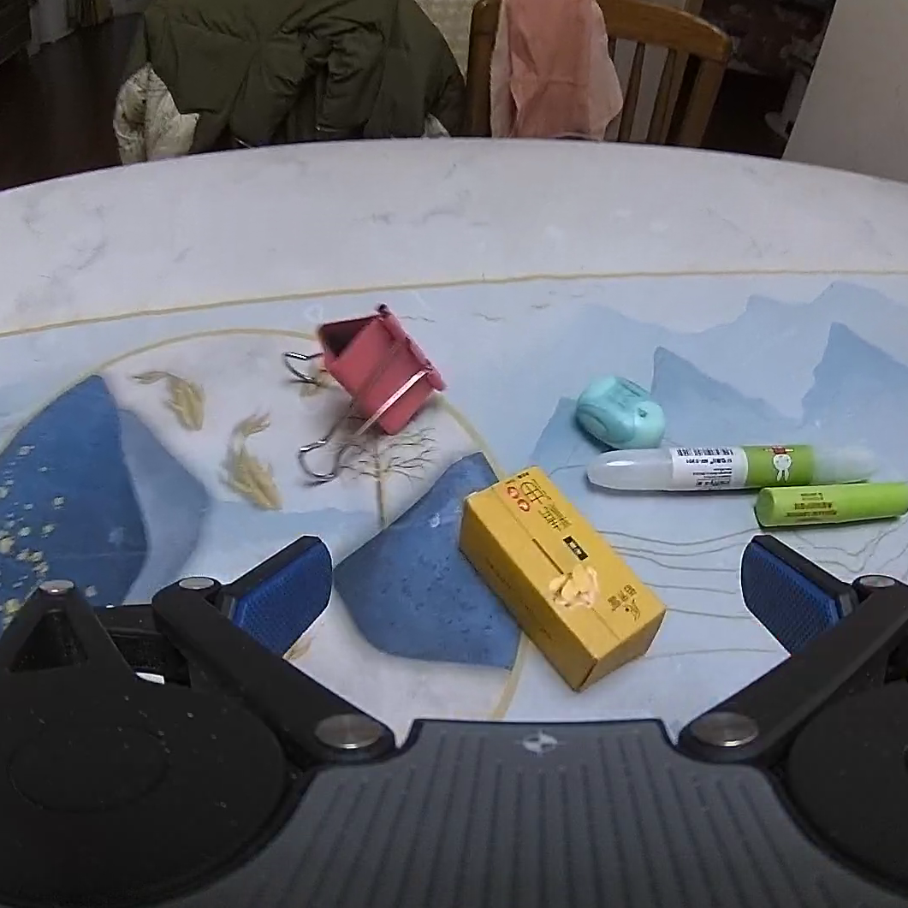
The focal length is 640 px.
- A card covers exactly one half of the image, left or right. Which half must it be if the teal eraser is showing?
- Left
- Nudging the teal eraser so it sits nearer the image's vertical centre line means moving it which way, left or right?
- Left
- If this photo were mirrored left-to-right, would the green tube then appear to the right of the pink binder clip?
- No
